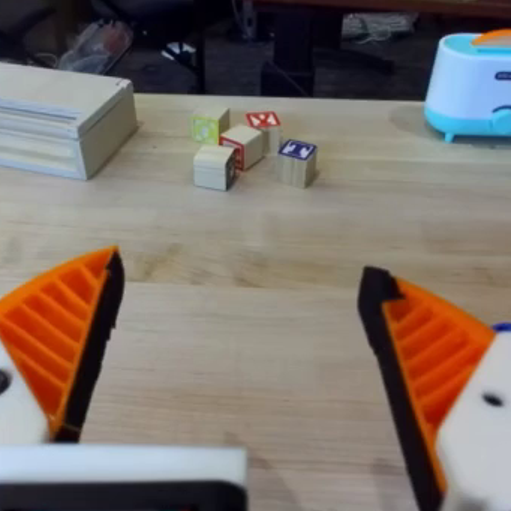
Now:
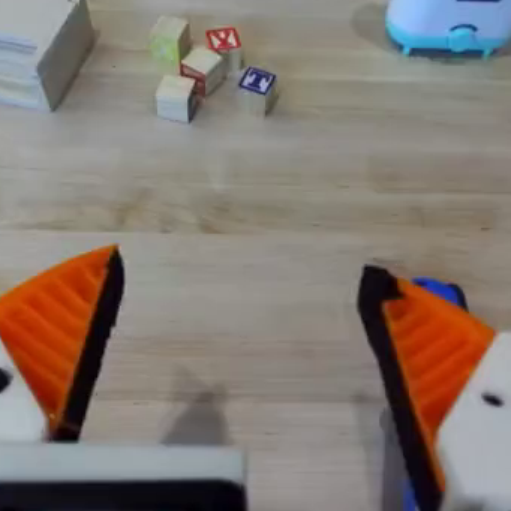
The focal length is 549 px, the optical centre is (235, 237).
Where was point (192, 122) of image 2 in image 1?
[229, 190]
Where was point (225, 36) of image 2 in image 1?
[265, 117]
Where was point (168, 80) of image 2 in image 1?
[206, 148]
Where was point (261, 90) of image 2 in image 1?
[301, 157]
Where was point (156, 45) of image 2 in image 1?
[197, 129]
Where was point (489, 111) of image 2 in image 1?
out of view
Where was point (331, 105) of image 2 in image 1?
[375, 179]
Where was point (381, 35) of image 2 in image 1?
[420, 127]
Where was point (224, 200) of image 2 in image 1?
[262, 256]
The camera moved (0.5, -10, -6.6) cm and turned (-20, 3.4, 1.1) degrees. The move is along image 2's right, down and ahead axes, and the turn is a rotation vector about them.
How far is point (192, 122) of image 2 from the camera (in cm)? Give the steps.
Match in image 1: (229, 190)
Lens distortion: small
Without the rotation = (229, 190) rotated by (20, -3.4, -1.1) degrees = (191, -18)
Disparity in y = -18 − 122 = -140 px
Pixels from centre = -18 − 237 = -255 px
Depth = (focal length × move down − pixels from centre × move ahead) / disparity = (549 × (-10) − (-255) × (-6.6)) / (-140) = (-5490 − 1683) / (-140) = -7173 / (-140) = 51.2 cm
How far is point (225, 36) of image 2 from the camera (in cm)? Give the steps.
Match in image 1: (265, 117)
Lens distortion: small
Without the rotation = (265, 117) rotated by (20, -3.4, -1.1) degrees = (229, -110)
Disparity in y = -110 − 36 = -146 px
Pixels from centre = -110 − 237 = -347 px
Depth = (focal length × move down − pixels from centre × move ahead) / disparity = (549 × (-10) − (-347) × (-6.6)) / (-146) = (-5490 − 2290.2) / (-146) = -7780.2 / (-146) = 53.3 cm
